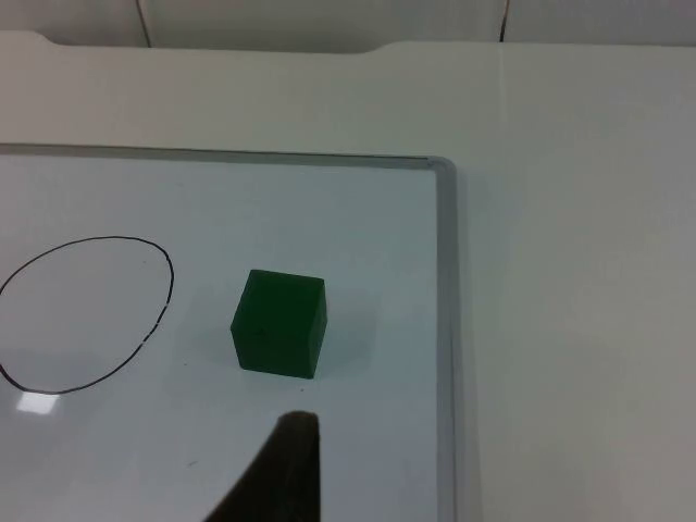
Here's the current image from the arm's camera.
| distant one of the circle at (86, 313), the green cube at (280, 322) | circle |
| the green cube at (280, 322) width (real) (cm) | 6.2 |
